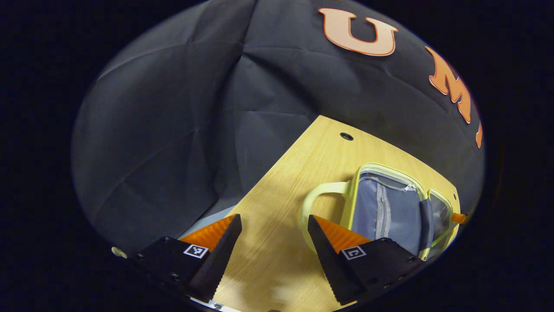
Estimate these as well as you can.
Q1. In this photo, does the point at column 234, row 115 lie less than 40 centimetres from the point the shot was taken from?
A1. no

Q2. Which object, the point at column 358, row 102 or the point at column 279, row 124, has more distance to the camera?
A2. the point at column 279, row 124

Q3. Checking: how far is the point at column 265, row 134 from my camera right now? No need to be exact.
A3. 68 centimetres

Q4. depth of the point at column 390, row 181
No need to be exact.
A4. 24 centimetres

